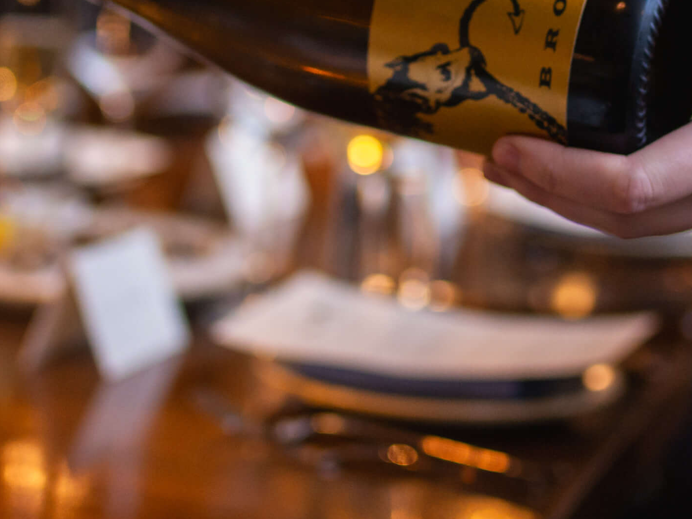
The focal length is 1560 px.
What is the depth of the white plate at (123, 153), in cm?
161.6
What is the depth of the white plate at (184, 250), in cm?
125.8
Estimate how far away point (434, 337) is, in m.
1.012
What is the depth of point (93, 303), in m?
1.005
